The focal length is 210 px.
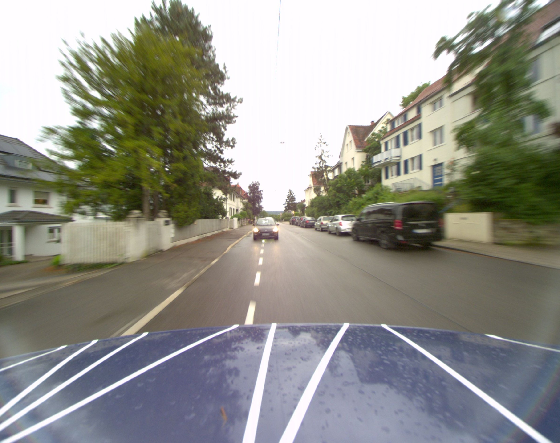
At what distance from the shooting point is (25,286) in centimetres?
616

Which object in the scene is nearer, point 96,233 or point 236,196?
point 96,233

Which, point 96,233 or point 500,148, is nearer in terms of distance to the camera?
point 96,233

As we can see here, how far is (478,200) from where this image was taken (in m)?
8.98

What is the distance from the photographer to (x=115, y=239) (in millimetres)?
6578

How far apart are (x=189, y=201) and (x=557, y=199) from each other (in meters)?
15.2

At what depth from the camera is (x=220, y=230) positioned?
19383mm

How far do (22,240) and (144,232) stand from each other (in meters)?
14.1

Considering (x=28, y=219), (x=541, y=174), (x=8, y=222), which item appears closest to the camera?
(x=541, y=174)

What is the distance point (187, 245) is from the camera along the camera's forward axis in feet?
36.5

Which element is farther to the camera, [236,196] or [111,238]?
[236,196]

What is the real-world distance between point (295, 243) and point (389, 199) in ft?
31.0

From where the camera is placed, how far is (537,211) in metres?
8.36

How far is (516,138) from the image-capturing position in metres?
10.5

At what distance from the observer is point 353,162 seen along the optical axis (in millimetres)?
35253

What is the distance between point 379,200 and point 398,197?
16.9 ft

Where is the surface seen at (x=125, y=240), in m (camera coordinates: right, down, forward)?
(-4.92, 0.59, 6.67)

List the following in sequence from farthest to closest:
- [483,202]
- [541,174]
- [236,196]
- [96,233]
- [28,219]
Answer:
[236,196]
[28,219]
[483,202]
[541,174]
[96,233]

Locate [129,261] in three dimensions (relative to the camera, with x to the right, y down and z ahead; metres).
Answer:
(-4.78, 1.27, 6.70)

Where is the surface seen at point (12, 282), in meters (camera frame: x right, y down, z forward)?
(-10.14, 2.30, 7.90)

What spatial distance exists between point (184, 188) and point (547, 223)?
47.0 feet

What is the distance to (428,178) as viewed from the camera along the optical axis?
18867mm

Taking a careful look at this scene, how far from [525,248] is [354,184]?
20.0 metres
